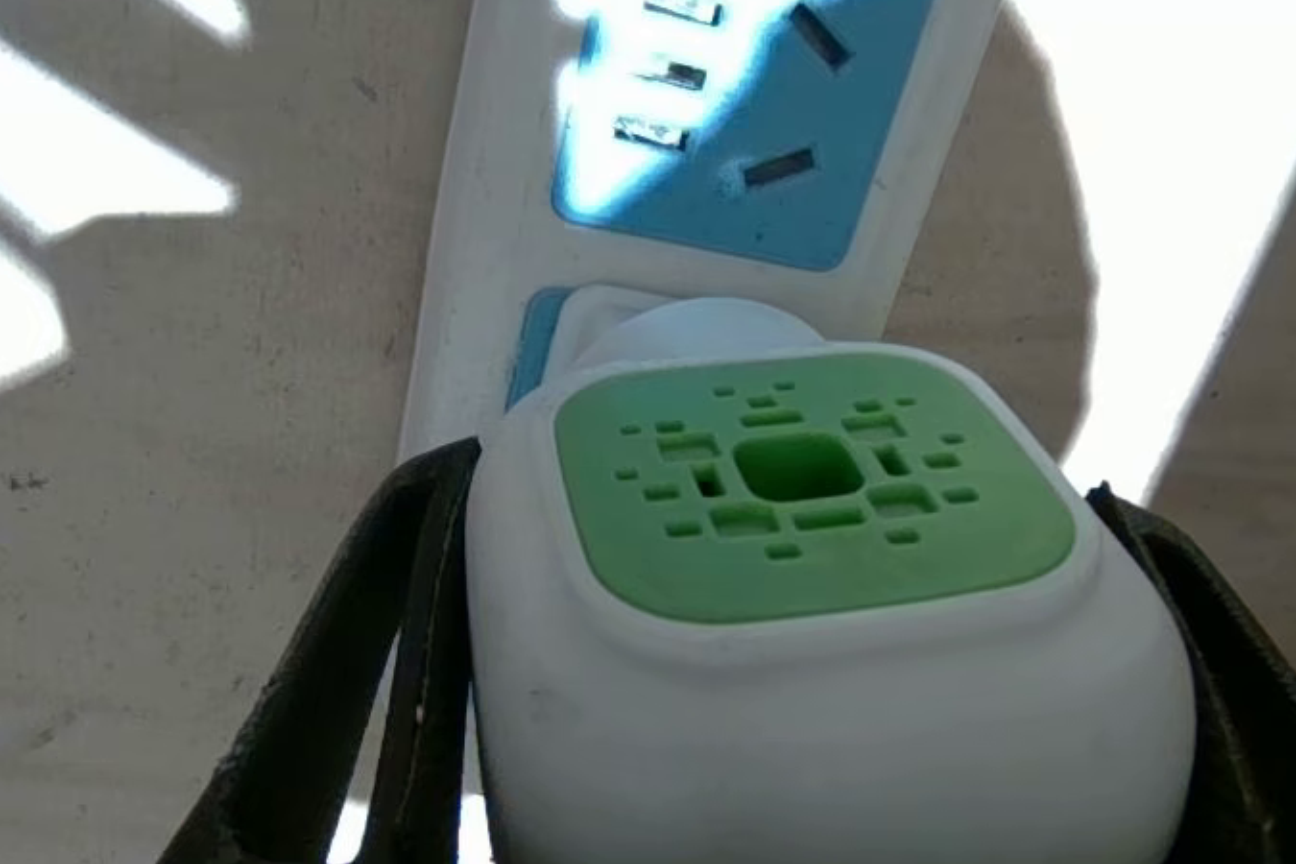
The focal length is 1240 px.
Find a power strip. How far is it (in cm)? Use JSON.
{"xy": [519, 154], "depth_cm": 15.9}
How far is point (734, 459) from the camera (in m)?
0.097
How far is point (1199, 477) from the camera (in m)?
0.210
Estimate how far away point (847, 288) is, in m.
0.174
